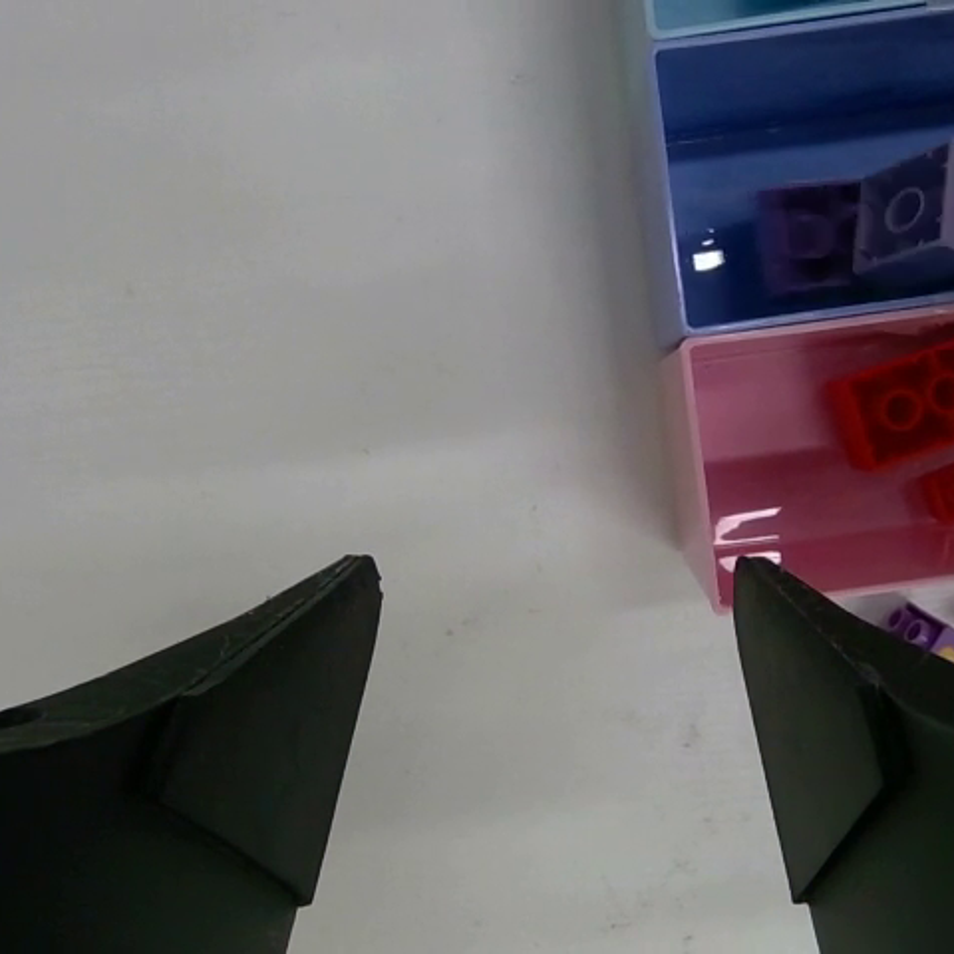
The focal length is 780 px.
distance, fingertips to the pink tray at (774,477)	14 cm
